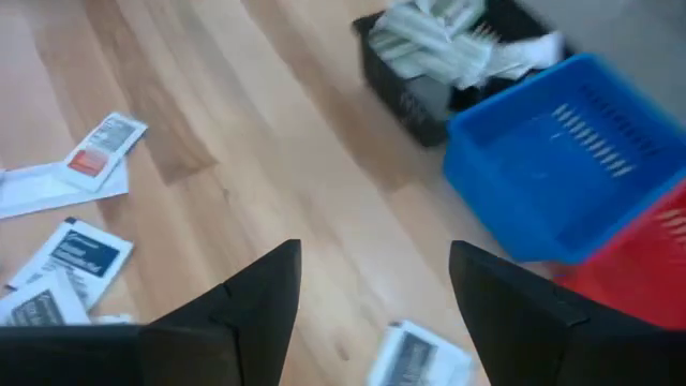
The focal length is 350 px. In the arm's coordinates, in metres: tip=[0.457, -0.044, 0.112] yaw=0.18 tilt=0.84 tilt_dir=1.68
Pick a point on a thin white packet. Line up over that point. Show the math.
Thin white packet: pixel (84, 171)
Where the gripper would land: (342, 314)
Offset right in the image ≈ -0.184 m
Offset up in the image ≈ 0.090 m
Image right, in the arm's axes = (cos(yaw), sin(yaw)) = (cos(0.18), sin(0.18)) = (0.984, 0.179)
Image up, in the arm's axes = (-sin(yaw), cos(yaw)) = (-0.179, 0.984)
Move = offset right · image right + offset up · image up = -0.184 · (0.984, 0.179) + 0.090 · (-0.179, 0.984) = (-0.197, 0.056) m
Target = tip + move = (0.457, -0.044) + (-0.197, 0.056) = (0.260, 0.012) m
Distance to move = √((-0.197)² + 0.056²) = 0.205 m
Lined up to begin with (within 0.02 m)? 0.205 ≥ 0.02, so no
